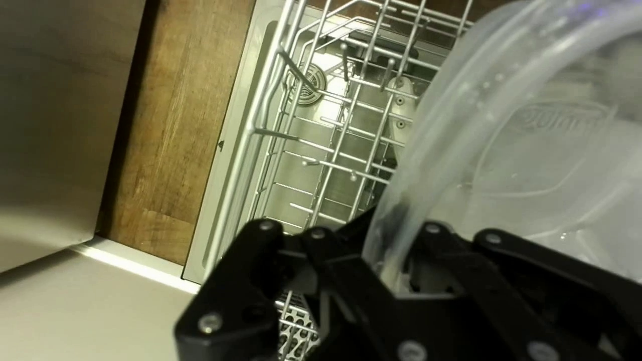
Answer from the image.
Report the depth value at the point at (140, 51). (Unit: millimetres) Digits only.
902
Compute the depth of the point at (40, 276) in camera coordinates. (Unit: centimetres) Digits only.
74.3
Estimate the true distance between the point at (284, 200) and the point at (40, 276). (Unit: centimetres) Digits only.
52.6
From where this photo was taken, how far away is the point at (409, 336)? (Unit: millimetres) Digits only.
73
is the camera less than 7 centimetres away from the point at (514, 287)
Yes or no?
No
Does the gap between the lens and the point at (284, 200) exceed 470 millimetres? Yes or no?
Yes
